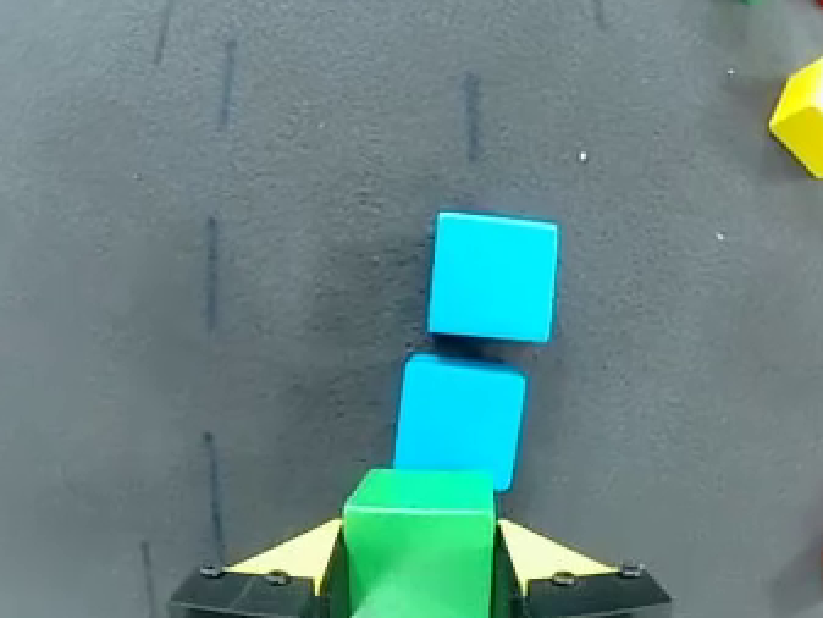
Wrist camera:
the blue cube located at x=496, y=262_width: 0.031 meters
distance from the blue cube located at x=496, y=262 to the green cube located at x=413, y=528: 0.065 meters
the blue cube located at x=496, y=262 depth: 0.124 meters
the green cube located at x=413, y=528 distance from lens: 0.097 meters
